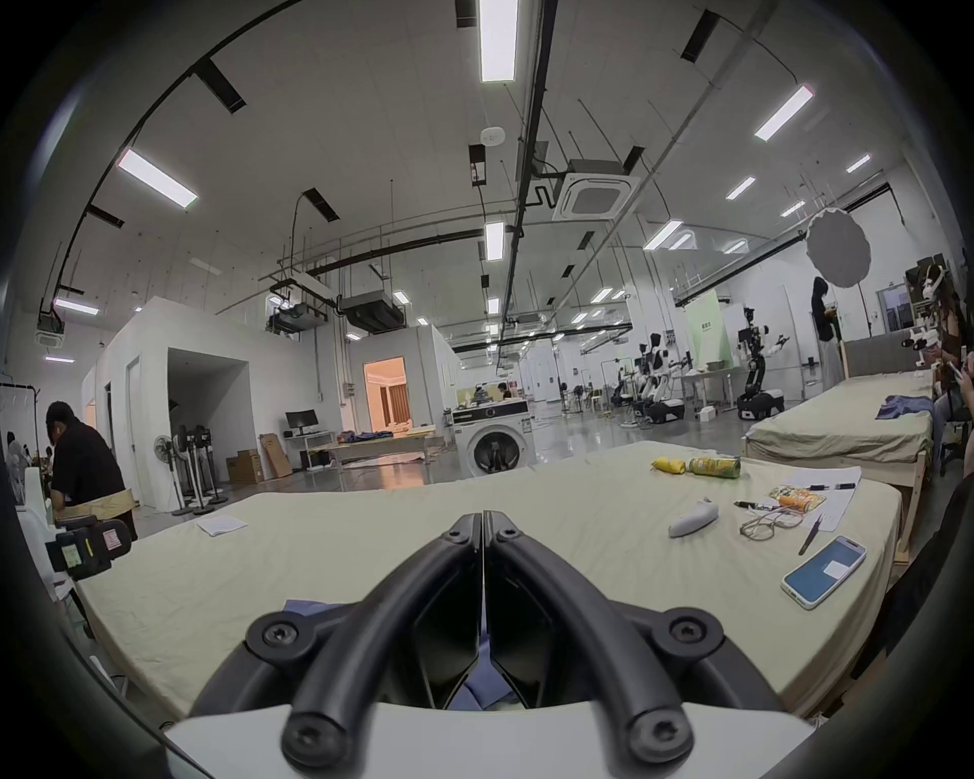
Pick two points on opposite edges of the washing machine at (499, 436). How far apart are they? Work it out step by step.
True span ≈ 58.2 cm
Edge pixels: (456, 444), (532, 430)
Span in the image = √((532 − 456)² + (444 − 430)²) = 77 px
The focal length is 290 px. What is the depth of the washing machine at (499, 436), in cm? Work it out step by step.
Distance from the camera = focal length × true span ÷ span in the image = 290 × 58.2 ÷ 77 = 219.2 cm
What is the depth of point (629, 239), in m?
6.63
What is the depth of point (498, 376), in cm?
825.4
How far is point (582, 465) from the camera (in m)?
1.04
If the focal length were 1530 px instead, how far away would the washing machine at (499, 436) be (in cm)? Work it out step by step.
Distance from the camera = focal length × true span ÷ span in the image = 1530 × 58.2 ÷ 77 = 1156.4 cm
